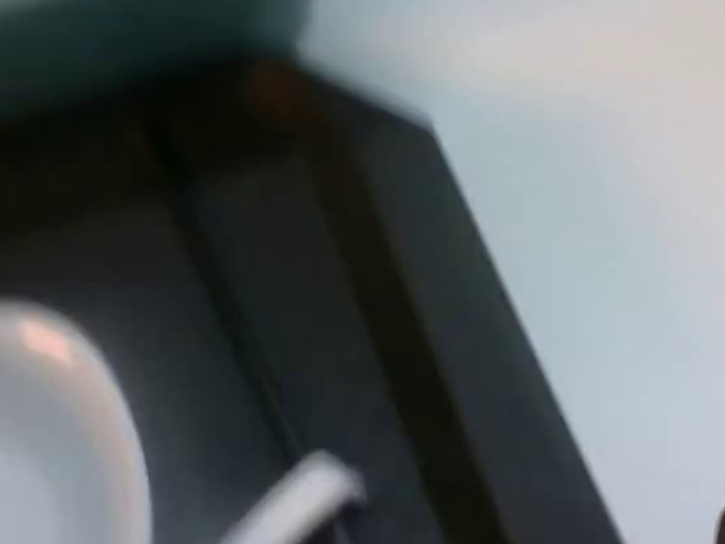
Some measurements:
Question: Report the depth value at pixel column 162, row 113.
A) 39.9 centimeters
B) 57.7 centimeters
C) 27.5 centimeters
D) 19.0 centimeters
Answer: A) 39.9 centimeters

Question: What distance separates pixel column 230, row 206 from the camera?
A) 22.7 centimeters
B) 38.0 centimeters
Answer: B) 38.0 centimeters

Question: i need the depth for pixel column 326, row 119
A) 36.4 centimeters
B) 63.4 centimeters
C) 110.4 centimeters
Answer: A) 36.4 centimeters

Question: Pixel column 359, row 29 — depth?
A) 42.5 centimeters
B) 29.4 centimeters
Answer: A) 42.5 centimeters

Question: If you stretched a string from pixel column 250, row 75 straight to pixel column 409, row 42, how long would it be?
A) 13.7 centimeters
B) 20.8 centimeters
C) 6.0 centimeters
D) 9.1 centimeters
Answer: C) 6.0 centimeters

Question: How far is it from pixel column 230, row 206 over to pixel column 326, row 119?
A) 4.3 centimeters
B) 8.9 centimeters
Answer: A) 4.3 centimeters

